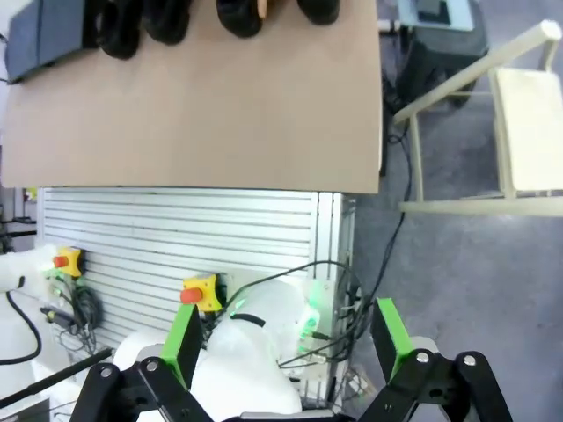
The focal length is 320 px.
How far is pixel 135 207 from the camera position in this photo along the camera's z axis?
79.2 cm

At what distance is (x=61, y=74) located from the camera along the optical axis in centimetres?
68.7

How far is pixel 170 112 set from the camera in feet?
1.937

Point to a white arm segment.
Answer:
[256, 352]

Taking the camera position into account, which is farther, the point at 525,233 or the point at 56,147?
the point at 525,233

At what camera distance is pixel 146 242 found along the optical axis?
2.583ft

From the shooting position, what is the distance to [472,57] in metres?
0.823

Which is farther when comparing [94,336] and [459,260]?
[459,260]

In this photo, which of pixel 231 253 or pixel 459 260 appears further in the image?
pixel 459 260

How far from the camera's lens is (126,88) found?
0.620 m

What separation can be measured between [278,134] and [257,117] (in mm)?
51

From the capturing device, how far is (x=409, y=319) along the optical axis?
135.3 cm

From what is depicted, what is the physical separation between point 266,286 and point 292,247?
9.9 centimetres

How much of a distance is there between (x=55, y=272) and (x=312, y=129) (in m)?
0.900

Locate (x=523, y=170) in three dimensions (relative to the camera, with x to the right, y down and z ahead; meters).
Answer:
(0.573, -0.106, 0.602)

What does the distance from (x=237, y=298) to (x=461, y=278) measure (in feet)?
3.576

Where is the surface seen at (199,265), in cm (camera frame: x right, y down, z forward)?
(-20.1, 12.0, 74.7)

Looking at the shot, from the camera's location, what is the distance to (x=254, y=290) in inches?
26.32
